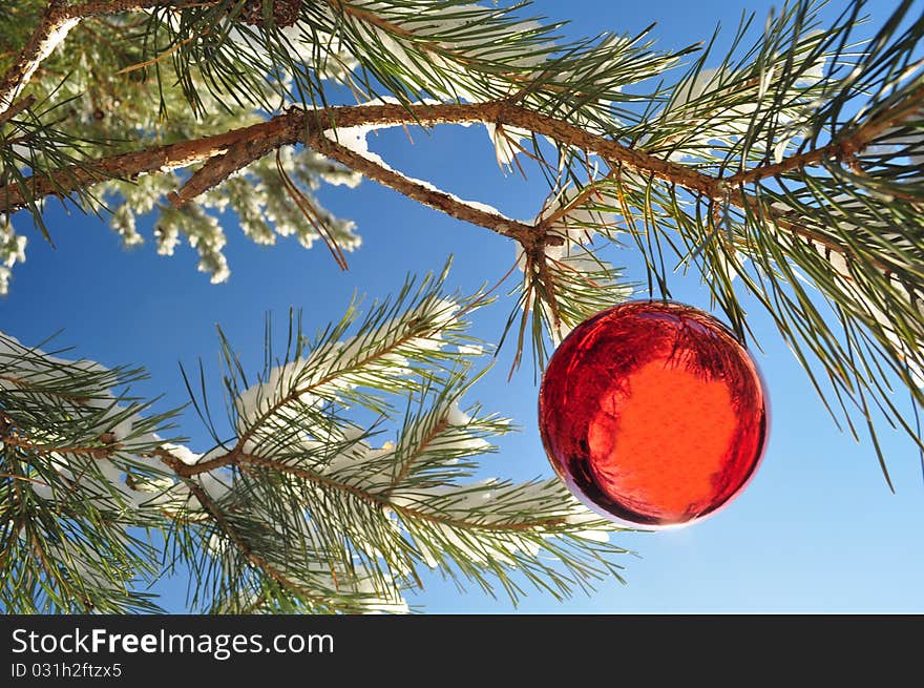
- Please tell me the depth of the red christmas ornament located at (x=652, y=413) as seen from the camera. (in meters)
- Approx. 0.342 meters.
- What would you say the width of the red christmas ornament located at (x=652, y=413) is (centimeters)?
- Approx. 6.9 centimeters.
